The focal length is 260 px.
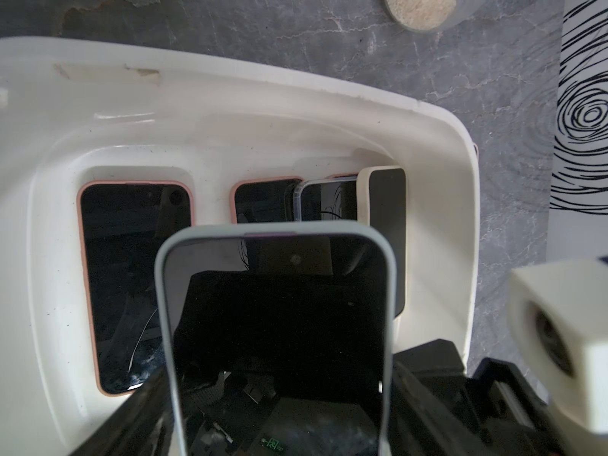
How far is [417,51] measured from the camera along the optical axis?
30.1 centimetres

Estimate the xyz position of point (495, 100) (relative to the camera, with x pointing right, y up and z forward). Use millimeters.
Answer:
(256, 161, 375)

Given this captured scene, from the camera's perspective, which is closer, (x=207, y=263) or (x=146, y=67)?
(x=207, y=263)

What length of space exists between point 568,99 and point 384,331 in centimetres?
63.1

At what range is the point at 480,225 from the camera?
15.35 inches

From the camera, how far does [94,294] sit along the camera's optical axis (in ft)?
0.517

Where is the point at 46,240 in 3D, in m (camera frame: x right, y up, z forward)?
(-0.167, -0.007, 0.148)

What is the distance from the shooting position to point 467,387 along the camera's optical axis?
150 mm

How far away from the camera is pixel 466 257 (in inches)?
10.01

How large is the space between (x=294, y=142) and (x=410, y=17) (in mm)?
175

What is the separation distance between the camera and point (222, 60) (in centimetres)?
12.8

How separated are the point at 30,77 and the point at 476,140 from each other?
43.9cm

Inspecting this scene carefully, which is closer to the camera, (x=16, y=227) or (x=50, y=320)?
(x=16, y=227)

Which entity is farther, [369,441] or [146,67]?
[146,67]

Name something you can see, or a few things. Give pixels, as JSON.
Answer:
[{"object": "grey-cased phone", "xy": [277, 316]}]

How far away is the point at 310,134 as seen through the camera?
8.77 inches

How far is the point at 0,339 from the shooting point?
0.405 ft

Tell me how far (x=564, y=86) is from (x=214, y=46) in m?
0.596
